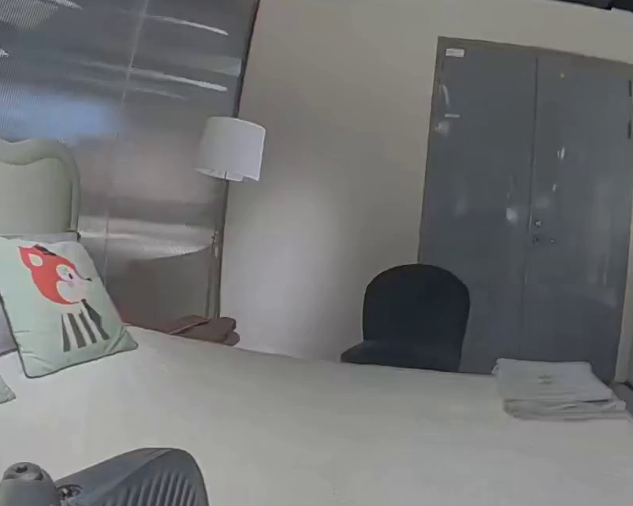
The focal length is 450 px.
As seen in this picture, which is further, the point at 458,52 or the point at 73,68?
the point at 458,52

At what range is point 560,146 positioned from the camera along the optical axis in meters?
2.572

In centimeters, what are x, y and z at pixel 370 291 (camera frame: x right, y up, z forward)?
(24.4, -17.7, 206.2)

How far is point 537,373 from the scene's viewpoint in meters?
1.145

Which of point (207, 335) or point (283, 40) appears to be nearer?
point (207, 335)

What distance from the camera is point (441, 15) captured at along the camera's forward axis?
108.02 inches

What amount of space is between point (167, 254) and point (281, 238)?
79.9 centimetres

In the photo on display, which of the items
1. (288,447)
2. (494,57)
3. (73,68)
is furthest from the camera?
(494,57)

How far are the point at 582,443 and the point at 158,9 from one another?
8.365 feet

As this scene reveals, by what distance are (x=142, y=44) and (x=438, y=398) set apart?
81.91 inches

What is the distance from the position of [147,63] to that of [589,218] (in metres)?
2.805

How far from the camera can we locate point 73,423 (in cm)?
80.2

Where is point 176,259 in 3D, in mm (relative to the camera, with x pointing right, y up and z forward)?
(-836, -43, 2634)

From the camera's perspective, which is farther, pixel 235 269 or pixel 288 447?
pixel 235 269

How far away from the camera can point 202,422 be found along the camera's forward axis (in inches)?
35.32

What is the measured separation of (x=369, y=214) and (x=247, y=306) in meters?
1.033

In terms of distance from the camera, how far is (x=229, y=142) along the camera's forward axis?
2307 millimetres

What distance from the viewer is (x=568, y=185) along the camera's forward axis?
8.421ft

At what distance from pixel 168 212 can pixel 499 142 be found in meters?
2.092

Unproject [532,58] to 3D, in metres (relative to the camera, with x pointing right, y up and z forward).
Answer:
(1.403, 1.343, 2.594)

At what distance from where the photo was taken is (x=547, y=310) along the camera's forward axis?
263.6 cm

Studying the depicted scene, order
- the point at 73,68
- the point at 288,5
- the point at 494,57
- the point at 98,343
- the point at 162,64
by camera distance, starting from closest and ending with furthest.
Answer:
the point at 98,343, the point at 73,68, the point at 162,64, the point at 494,57, the point at 288,5

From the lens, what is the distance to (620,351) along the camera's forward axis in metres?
2.501
